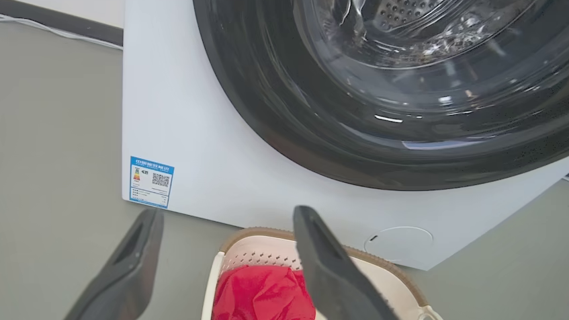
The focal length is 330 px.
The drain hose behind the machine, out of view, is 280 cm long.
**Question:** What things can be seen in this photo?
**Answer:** Washing machine, basket, red cloth, sticker, gripper fingers

**Question:** Give the depth of the basket at (240, 253) relative to the camera.
**Answer:** The camera is 0.461 m from the basket at (240, 253).

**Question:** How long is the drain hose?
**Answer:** The drain hose is 280 cm long.

**Question:** If I'm looking through this camera, how far away is the surface at (144, 177)?
**Answer:** 0.531 m, roughly.

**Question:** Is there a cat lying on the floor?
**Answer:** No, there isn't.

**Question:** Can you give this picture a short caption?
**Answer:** Gripper above a laundry basket by a washer

